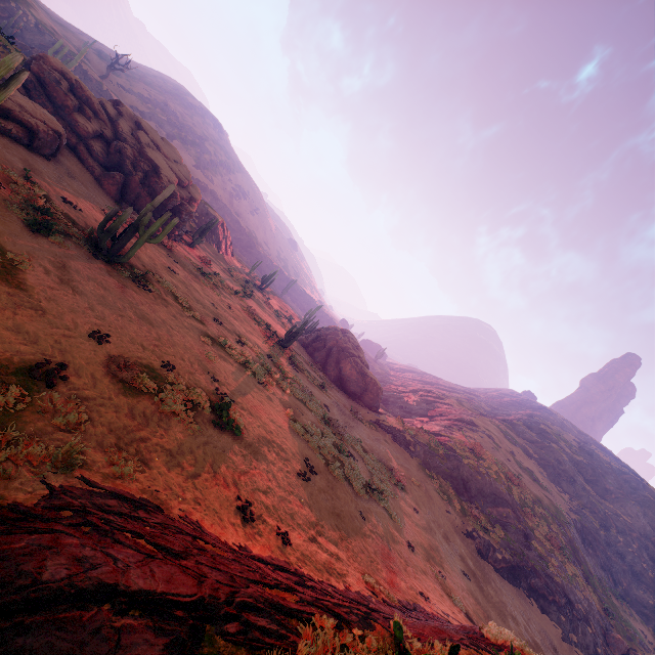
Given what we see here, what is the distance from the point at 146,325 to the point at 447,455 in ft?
96.8

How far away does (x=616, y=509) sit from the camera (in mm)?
49000

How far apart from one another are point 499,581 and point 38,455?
2881cm

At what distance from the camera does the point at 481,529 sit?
25484 millimetres

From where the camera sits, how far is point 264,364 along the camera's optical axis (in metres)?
18.7

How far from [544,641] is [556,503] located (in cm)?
2280

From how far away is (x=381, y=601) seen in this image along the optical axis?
818 cm

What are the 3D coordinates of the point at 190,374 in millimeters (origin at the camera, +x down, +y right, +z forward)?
(1574, -4618, 11070)

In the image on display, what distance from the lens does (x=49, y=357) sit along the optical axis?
6.77m

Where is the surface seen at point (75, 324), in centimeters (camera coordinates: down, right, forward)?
(-6, -636, 825)

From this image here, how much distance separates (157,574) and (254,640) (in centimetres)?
121

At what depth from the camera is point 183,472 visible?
7180mm

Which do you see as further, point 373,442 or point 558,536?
point 558,536

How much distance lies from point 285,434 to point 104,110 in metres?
24.6

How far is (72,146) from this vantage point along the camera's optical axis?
19281mm

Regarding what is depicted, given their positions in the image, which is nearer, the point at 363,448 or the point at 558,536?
the point at 363,448

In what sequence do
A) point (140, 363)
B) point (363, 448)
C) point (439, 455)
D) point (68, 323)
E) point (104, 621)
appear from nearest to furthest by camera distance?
point (104, 621), point (68, 323), point (140, 363), point (363, 448), point (439, 455)

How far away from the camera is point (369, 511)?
14.2 meters

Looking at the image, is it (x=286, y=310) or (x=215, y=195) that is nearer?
(x=286, y=310)

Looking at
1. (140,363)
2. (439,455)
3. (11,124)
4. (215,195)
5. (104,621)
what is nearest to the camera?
(104,621)

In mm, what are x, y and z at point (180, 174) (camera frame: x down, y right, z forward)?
(-12205, -11715, 26125)

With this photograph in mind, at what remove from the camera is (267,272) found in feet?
235

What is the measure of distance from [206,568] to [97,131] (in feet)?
85.5
